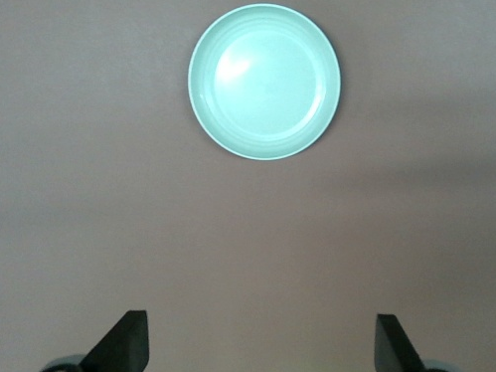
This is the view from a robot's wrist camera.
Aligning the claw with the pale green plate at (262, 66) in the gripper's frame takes 23 millimetres to the left and 193 millimetres up.
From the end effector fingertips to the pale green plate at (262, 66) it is 419 millimetres.
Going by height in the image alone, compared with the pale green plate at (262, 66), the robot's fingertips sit lower.
